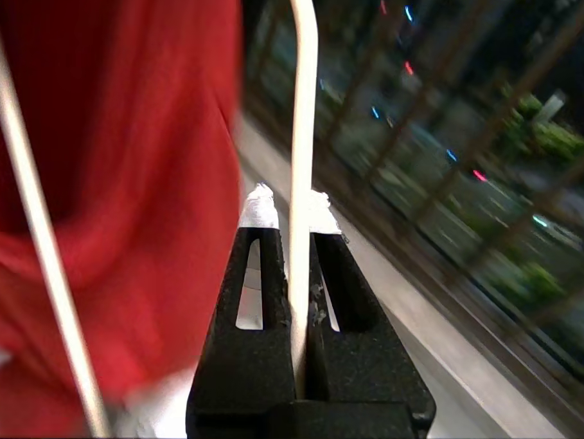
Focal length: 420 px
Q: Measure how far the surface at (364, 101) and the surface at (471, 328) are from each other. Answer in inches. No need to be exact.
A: 19 in
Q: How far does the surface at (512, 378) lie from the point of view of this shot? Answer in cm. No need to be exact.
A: 75 cm
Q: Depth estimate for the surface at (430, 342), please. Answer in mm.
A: 799 mm
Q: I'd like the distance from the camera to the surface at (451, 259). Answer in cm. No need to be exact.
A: 84 cm
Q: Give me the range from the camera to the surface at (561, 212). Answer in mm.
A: 714 mm
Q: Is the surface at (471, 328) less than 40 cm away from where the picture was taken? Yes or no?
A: no
